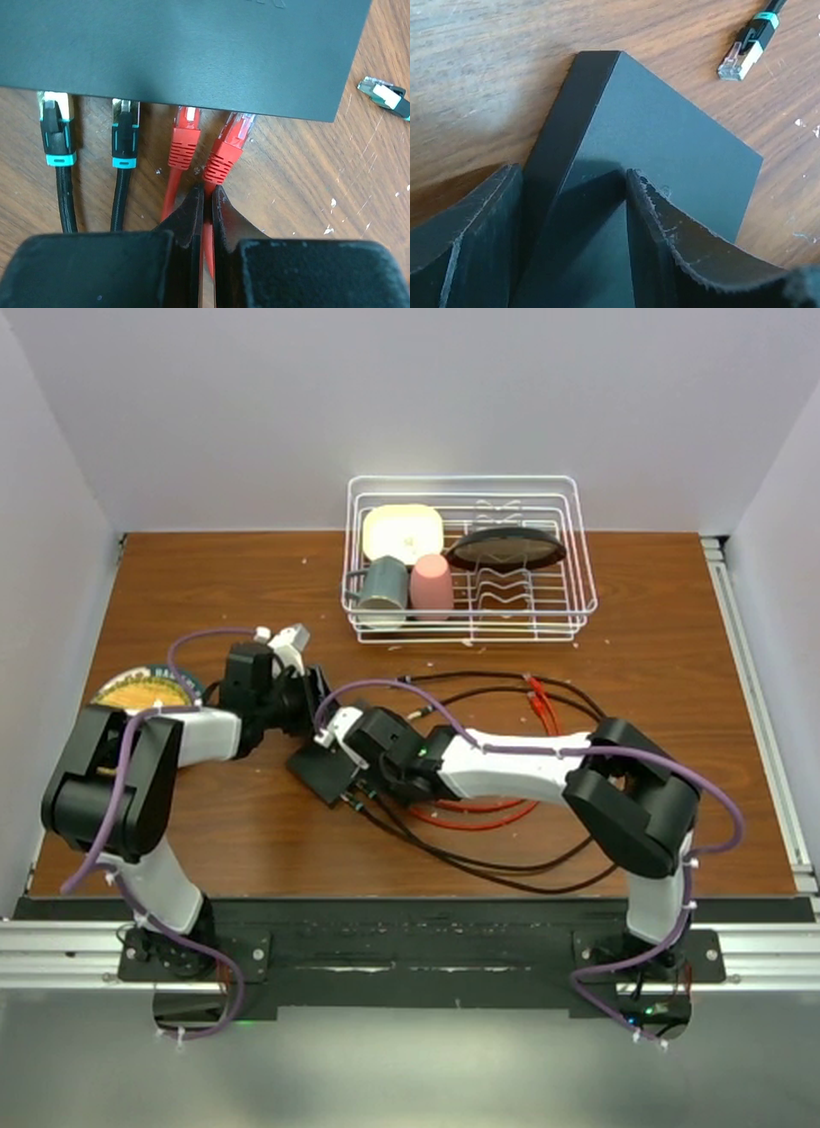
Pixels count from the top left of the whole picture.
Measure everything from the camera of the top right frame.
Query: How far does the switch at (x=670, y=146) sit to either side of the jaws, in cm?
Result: right 3.5
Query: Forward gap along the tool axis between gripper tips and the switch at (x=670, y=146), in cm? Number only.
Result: 1.7
